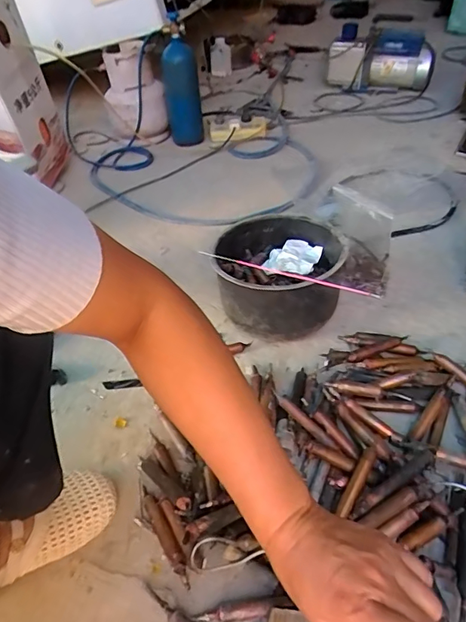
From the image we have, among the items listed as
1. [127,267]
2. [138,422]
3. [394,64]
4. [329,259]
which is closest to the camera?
[127,267]

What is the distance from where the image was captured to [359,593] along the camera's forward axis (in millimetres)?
287

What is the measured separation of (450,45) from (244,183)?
4.536 feet

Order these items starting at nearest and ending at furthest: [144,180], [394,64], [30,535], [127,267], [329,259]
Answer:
[127,267] < [30,535] < [329,259] < [144,180] < [394,64]

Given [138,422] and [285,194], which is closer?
[138,422]

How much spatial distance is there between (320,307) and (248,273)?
0.148 metres

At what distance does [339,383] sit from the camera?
675 millimetres

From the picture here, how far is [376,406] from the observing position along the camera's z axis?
67.3 centimetres

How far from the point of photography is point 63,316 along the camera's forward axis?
274 millimetres

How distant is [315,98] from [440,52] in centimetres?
61.1

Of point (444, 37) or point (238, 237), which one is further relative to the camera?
point (444, 37)

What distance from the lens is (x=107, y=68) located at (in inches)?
52.51

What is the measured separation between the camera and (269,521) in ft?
1.102

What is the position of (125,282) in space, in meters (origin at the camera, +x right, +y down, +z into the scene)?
(-0.078, -0.021, 0.325)

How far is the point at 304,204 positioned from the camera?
1.120m

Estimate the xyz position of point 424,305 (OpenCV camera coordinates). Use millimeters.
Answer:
(358, -9, 837)

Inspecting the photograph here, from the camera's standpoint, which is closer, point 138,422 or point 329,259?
point 138,422

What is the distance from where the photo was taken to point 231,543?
52.2cm

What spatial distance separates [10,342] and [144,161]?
3.928ft

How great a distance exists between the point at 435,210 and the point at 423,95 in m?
0.768

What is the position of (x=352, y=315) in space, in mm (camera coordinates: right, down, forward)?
(223, 8, 838)

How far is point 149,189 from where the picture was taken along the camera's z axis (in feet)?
4.337

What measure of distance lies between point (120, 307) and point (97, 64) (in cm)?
132.4
